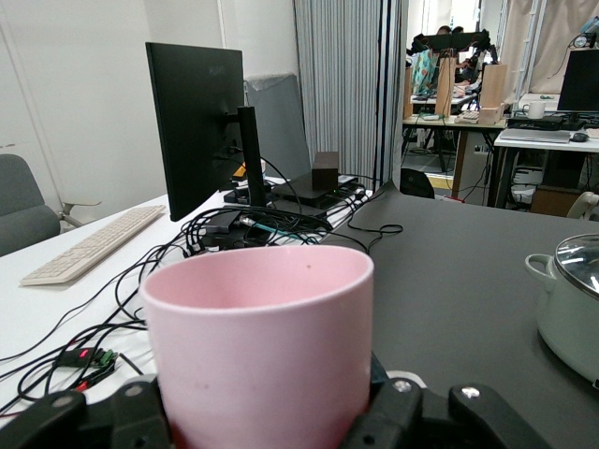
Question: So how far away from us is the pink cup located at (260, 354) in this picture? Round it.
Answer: Roughly 9 centimeters.

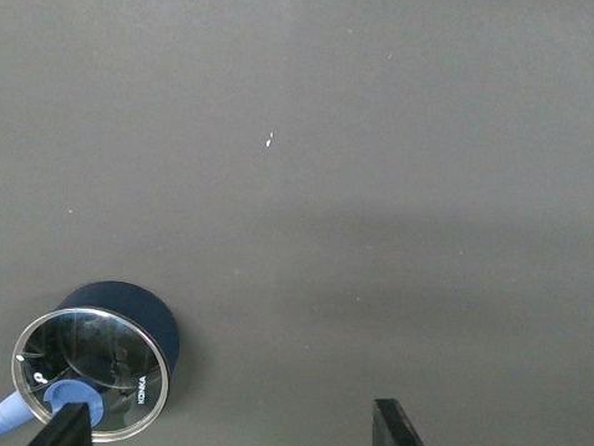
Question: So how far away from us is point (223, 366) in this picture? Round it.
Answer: Roughly 60 centimeters.

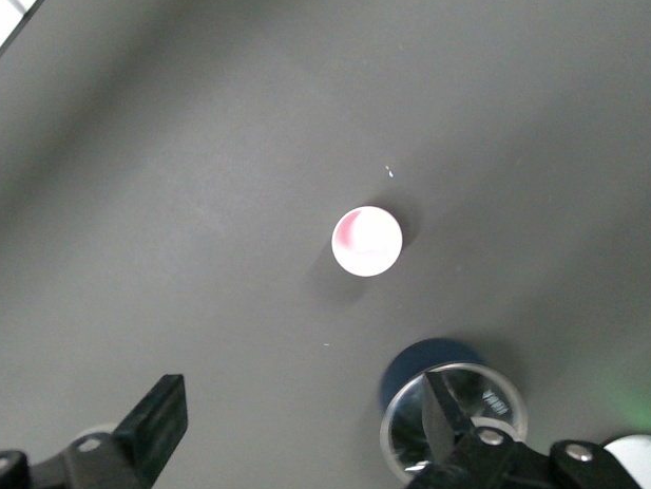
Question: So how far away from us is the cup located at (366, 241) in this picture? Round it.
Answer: Roughly 50 centimeters.

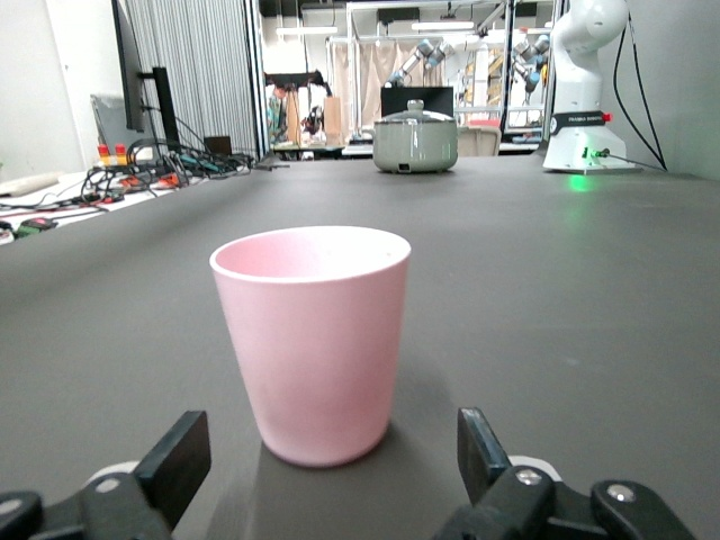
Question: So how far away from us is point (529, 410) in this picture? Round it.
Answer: Roughly 20 centimeters.

